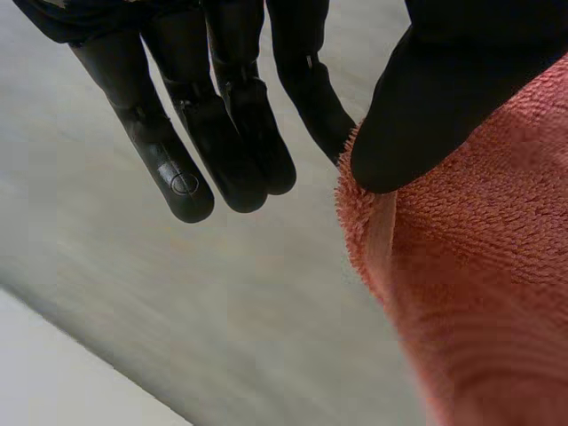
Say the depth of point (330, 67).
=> In this image, the depth of point (330, 67) is roughly 0.564 m.
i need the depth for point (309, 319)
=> Point (309, 319) appears at a camera distance of 0.528 m.
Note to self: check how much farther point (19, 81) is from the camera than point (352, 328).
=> Compared with point (352, 328), point (19, 81) is farther from the lens by 0.084 m.
